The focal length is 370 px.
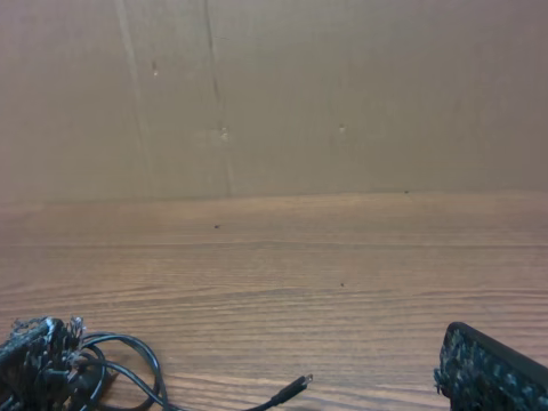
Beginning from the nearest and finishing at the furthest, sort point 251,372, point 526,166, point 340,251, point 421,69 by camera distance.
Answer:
point 251,372 → point 340,251 → point 421,69 → point 526,166

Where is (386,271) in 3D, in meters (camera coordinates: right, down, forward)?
(0.127, 0.074, 0.424)

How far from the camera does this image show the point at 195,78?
58.5 centimetres

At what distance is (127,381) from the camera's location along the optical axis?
31.4cm

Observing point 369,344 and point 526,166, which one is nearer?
point 369,344

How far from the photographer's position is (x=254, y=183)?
2.104 feet

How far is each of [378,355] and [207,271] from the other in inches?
8.85

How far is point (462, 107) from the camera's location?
55.2 centimetres

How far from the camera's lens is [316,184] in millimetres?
628

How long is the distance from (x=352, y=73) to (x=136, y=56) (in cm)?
34.0

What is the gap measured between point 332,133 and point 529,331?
369mm

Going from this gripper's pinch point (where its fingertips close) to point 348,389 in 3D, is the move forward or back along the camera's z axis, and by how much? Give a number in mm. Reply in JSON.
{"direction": "forward", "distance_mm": 197}

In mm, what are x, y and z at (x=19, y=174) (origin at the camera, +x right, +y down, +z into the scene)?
(-492, -61, 696)

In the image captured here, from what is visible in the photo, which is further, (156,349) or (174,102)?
(174,102)

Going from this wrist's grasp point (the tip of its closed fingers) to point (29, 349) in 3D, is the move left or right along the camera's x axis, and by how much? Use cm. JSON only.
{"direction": "left", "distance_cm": 4.7}

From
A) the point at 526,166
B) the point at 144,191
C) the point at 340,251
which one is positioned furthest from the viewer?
the point at 144,191

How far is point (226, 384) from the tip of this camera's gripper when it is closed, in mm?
242

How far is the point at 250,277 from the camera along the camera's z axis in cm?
43.4

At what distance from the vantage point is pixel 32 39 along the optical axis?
0.591 meters

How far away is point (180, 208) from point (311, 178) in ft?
0.746

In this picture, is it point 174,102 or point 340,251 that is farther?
point 174,102

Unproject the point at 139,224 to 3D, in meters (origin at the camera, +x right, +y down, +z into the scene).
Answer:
(-0.216, 0.030, 0.590)

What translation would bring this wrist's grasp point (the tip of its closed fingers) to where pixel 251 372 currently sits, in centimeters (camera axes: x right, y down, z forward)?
(-1.6, 10.7, 21.8)

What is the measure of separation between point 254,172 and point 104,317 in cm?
33.4

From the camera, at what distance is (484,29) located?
0.508 m

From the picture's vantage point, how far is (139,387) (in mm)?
308

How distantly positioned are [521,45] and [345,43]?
0.236 metres
